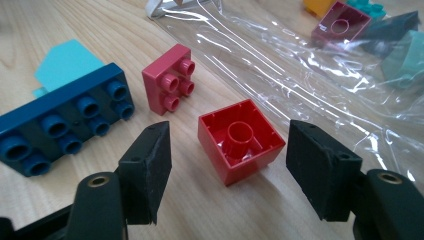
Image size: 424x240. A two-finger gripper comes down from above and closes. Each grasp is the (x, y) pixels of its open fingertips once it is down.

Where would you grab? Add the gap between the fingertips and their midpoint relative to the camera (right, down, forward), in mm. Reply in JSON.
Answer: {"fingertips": [[235, 98], [242, 223]], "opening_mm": 74, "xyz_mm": [14, 16, 118]}

